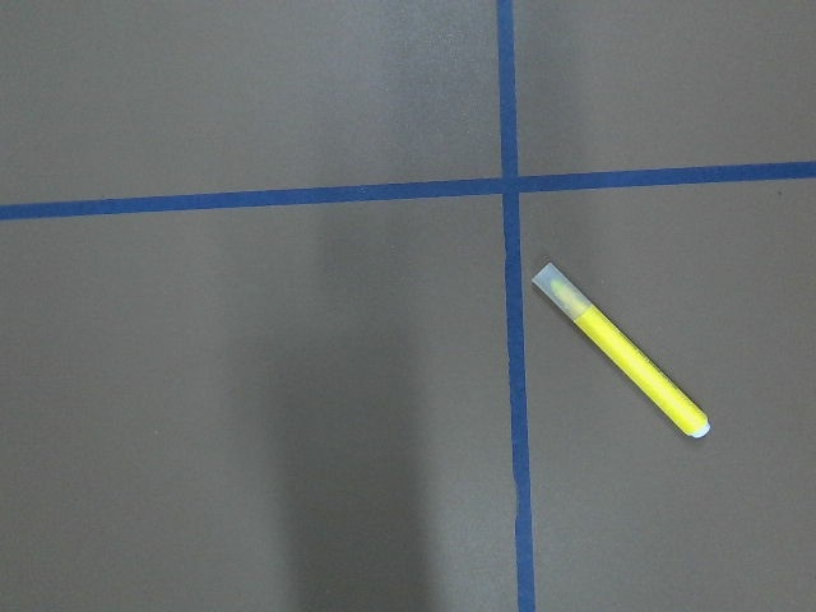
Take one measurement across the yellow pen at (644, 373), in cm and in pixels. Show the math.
Real span ~ 13.4 cm
Edge pixels: (541, 270), (705, 434)
Span in pixels = sqrt((705 - 541)**2 + (434 - 270)**2) = 232 px
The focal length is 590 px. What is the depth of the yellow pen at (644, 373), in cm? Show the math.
Distance = focal length * real span / span in pixels = 590 * 13.4 / 232 = 34.1 cm
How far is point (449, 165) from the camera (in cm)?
37.1
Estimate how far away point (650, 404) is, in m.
0.354
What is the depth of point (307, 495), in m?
0.370
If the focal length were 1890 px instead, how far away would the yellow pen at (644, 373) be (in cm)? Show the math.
Distance = focal length * real span / span in pixels = 1890 * 13.4 / 232 = 109.2 cm
